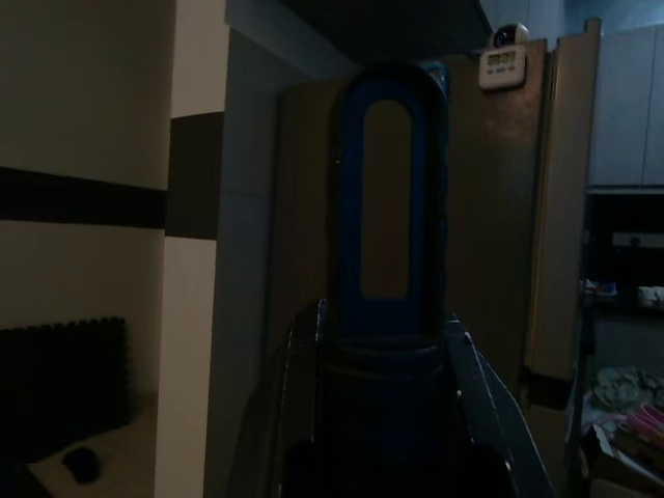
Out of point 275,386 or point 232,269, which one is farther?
point 232,269

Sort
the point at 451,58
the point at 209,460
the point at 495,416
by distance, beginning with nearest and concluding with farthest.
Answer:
the point at 495,416, the point at 451,58, the point at 209,460

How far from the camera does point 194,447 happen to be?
74.2 centimetres

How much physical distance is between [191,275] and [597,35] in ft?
2.29

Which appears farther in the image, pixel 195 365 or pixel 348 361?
pixel 195 365

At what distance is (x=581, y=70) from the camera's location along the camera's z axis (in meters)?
0.51

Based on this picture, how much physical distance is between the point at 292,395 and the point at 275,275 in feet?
2.45

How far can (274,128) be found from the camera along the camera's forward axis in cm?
80.9

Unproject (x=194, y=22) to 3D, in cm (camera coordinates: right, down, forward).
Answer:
(-25.4, -41.6, 75.4)

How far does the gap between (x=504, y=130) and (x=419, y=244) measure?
547mm

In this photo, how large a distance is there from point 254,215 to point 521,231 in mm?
463

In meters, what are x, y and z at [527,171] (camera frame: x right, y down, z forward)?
(0.248, -0.104, 0.540)

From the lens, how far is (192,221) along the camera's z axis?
75.9 cm

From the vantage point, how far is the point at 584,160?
0.51m

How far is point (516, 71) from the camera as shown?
53.4 centimetres

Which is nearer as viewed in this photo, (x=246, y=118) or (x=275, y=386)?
(x=275, y=386)

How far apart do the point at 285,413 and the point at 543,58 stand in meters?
0.60

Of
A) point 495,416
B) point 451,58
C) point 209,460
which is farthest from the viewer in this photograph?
point 209,460

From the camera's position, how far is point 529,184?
1.768 feet

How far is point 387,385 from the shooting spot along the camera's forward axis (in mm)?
72

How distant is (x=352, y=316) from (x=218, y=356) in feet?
2.36

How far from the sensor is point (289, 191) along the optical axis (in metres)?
0.79

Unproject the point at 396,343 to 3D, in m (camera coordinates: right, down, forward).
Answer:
(0.011, 0.017, 0.076)
